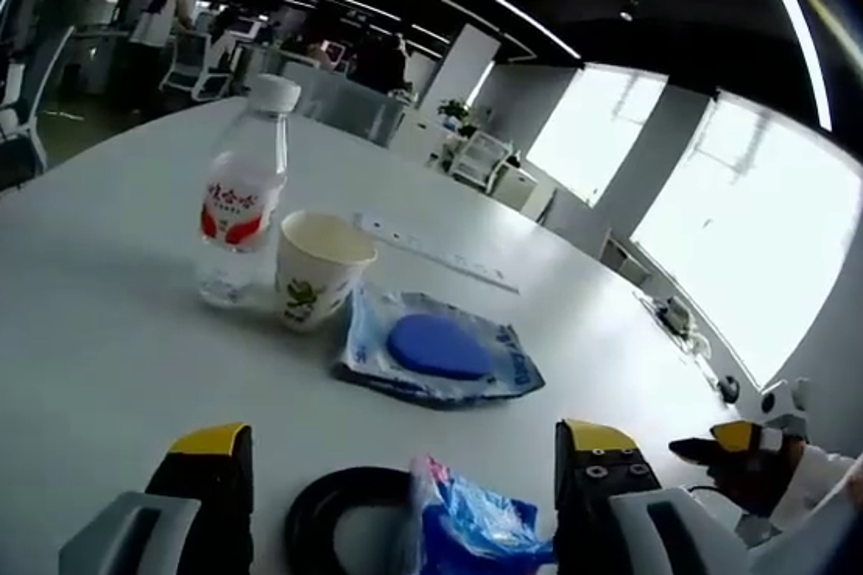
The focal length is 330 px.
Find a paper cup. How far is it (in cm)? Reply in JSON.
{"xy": [320, 268], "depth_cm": 21.8}
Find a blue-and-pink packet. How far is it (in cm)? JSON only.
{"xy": [468, 549], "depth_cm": 12.6}
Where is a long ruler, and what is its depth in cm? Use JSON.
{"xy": [433, 251], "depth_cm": 50.2}
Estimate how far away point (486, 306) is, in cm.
44.7
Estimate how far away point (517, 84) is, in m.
4.717
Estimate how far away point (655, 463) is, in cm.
32.4
